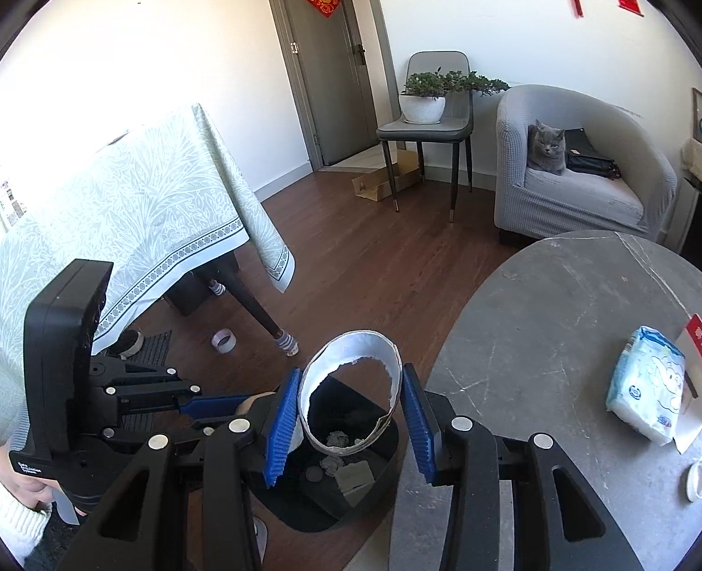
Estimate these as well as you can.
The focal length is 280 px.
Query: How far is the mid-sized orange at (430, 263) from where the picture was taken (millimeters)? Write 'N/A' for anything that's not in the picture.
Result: N/A
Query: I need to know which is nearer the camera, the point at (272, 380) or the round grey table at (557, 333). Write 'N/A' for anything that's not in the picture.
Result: the round grey table at (557, 333)
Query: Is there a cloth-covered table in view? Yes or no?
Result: yes
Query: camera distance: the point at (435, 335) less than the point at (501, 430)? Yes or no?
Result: no
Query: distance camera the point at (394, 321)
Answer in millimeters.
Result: approximately 863 mm
